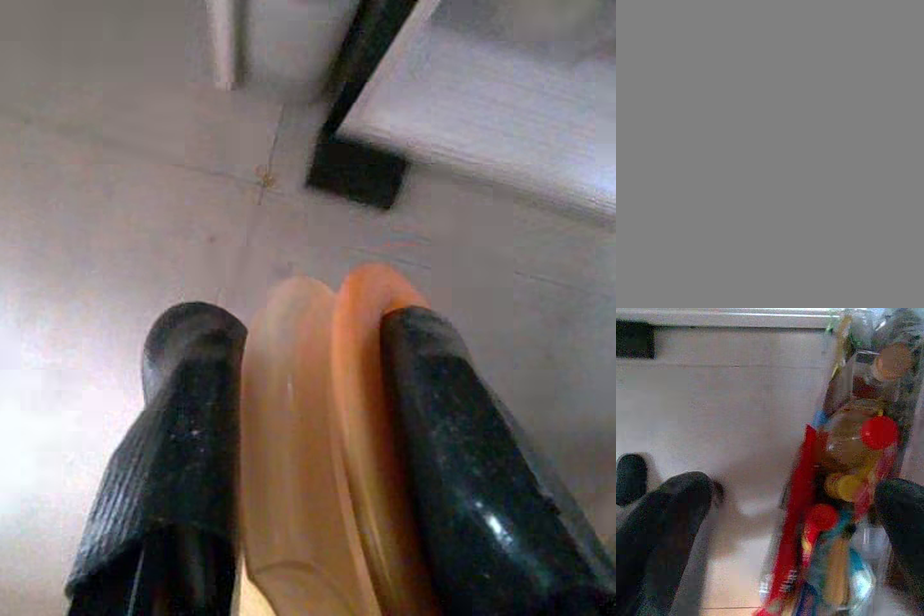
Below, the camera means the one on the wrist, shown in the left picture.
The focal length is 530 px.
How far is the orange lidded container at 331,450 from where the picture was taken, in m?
about 0.072m

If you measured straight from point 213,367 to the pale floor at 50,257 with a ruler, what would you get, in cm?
about 62.6cm

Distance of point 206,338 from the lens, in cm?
about 8.1cm

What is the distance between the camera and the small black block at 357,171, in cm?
about 62.9cm

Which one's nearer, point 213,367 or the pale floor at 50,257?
point 213,367

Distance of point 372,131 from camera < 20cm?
no

